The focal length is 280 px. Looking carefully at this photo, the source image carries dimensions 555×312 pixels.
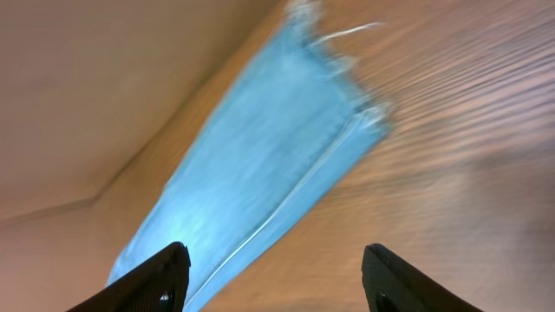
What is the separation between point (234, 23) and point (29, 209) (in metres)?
0.887

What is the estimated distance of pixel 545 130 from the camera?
0.133 meters

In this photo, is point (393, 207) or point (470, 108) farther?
point (393, 207)

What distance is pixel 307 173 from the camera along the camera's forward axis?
0.799ft

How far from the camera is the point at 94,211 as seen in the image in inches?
37.22

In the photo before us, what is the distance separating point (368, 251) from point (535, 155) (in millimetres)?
112

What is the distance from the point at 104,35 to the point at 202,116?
0.162m

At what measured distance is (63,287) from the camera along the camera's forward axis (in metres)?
0.903

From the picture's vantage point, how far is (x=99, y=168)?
0.590 meters

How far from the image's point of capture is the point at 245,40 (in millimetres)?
283

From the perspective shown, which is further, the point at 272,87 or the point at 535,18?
the point at 272,87

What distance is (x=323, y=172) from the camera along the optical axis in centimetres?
23.1

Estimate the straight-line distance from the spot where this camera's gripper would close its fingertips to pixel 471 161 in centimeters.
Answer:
13.0

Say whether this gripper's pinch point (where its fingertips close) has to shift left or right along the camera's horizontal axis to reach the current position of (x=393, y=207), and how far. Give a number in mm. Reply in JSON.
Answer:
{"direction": "right", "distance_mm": 81}

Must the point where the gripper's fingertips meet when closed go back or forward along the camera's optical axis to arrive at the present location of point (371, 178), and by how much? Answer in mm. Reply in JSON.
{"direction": "forward", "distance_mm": 106}

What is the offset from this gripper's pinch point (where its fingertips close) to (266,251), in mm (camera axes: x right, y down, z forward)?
(-9, 68, 203)

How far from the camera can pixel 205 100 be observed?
1.153 ft

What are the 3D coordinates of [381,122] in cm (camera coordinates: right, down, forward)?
(7.2, -2.2, 19.1)

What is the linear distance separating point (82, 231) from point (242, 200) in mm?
935

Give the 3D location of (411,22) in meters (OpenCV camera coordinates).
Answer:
(0.083, -0.081, 0.170)

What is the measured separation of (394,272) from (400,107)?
13.5 centimetres

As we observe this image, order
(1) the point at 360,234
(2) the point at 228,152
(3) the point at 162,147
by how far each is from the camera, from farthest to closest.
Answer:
1. (3) the point at 162,147
2. (2) the point at 228,152
3. (1) the point at 360,234

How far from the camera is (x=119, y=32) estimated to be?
21.0 centimetres

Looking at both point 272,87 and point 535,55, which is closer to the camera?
point 535,55

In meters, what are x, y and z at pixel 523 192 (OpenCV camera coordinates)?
(0.126, 0.019, 0.141)

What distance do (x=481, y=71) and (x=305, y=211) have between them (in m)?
0.163

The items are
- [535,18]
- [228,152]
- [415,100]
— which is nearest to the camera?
[535,18]
